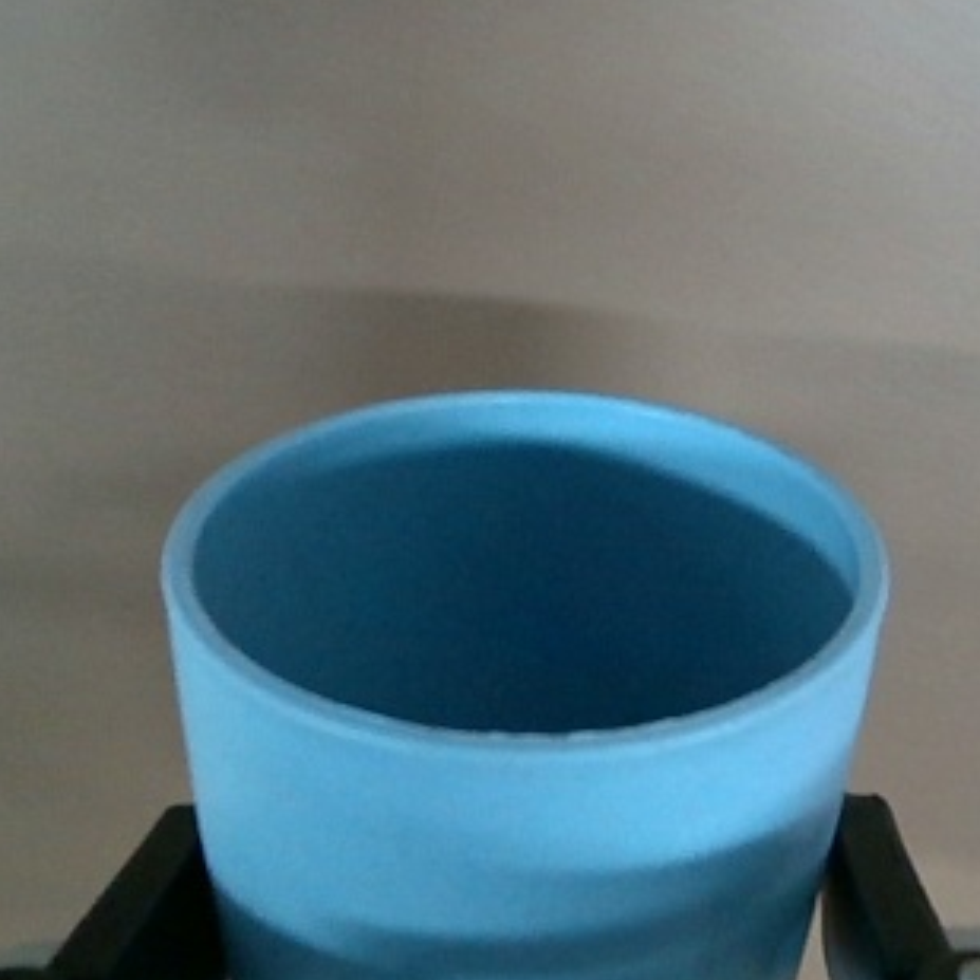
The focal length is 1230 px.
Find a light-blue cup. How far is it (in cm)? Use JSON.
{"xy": [524, 654], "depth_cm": 18.1}
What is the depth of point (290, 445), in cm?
15.2
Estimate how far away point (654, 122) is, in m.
0.204
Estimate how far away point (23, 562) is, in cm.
24.2
